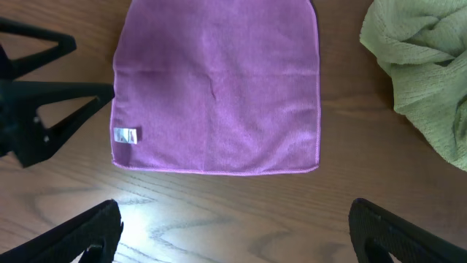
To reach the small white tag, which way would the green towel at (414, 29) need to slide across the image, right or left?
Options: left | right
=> left
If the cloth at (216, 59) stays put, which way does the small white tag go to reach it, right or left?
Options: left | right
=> right
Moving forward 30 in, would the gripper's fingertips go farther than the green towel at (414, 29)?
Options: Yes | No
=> Yes
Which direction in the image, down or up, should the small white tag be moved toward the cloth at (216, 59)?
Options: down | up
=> up
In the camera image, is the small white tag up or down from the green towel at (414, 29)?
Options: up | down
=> down
